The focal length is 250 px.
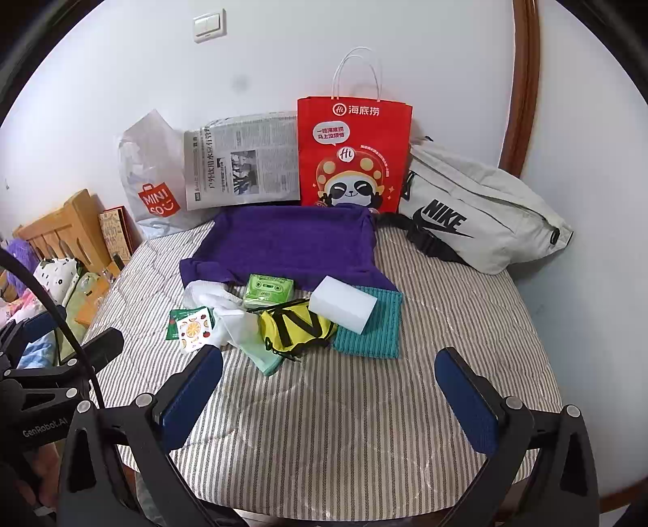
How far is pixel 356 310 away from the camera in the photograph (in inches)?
12.53

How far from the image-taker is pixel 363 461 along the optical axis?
229 mm

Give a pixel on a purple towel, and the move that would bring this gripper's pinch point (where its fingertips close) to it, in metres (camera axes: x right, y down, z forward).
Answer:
(292,243), offset (-0.076, -0.103, 0.373)

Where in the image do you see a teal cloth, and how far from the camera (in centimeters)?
[373,328], 34.1 centimeters

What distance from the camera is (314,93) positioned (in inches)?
18.14

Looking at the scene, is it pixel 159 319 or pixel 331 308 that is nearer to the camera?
pixel 331 308

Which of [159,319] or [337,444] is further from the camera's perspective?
[159,319]

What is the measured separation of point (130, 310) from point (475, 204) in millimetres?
710

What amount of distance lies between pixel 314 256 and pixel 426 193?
10.55 inches

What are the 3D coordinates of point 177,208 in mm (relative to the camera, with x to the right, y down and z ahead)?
(-352, -157, 489)

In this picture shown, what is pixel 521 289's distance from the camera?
531 mm

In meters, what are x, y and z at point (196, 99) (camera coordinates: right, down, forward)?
(-0.330, -0.438, 0.441)

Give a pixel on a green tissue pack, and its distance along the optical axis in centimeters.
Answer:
(267, 289), 38.0 centimeters

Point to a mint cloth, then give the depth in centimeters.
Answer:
(263, 357), 31.5 centimeters

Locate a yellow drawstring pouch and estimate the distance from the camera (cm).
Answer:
(297, 324), 34.0 cm

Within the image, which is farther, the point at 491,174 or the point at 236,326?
the point at 491,174

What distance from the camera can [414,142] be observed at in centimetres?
45.9

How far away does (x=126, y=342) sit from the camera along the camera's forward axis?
1.064 feet

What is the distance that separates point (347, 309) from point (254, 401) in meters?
0.172

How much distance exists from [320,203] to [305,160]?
0.349ft

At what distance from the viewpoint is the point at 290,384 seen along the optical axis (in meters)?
0.300

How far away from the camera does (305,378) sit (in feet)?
1.007

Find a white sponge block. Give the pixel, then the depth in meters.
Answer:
(342, 304), 0.322 meters
